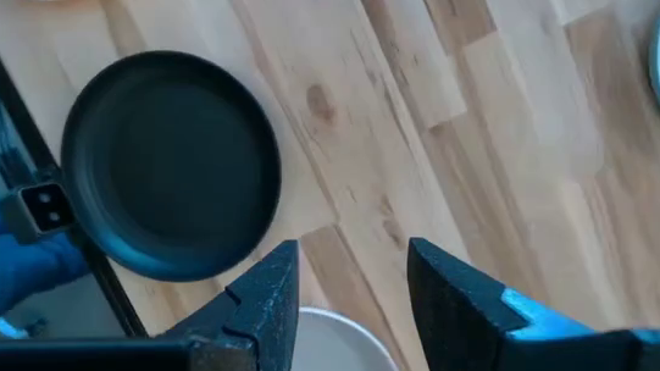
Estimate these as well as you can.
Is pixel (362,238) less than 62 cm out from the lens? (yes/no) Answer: Yes.
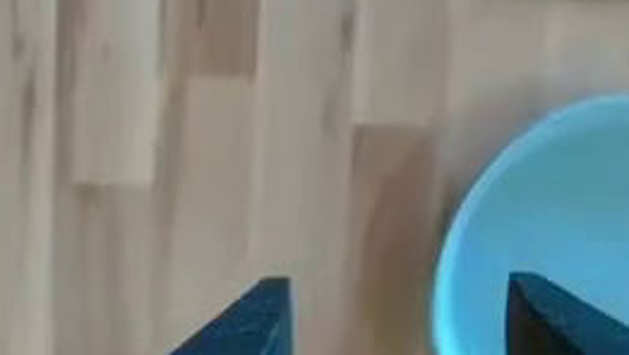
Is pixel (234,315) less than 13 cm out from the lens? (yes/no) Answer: Yes.
